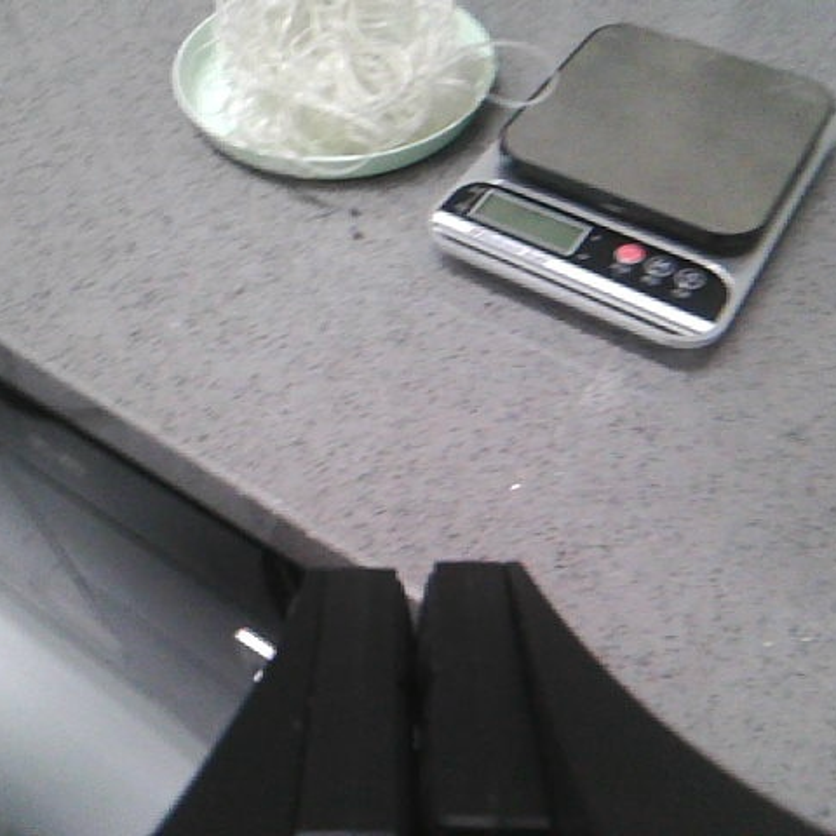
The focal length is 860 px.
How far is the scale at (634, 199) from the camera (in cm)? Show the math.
Physical size ~ 14.2 cm
Edges: (513, 116), (781, 233)
Size in the image = sqrt((781 - 513)**2 + (233 - 116)**2) = 292 px
Depth = focal length * physical size / size in the image = 860 * 14.2 / 292 = 41.8 cm
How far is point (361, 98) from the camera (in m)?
0.43
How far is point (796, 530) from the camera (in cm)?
33.5
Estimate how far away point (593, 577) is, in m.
0.32
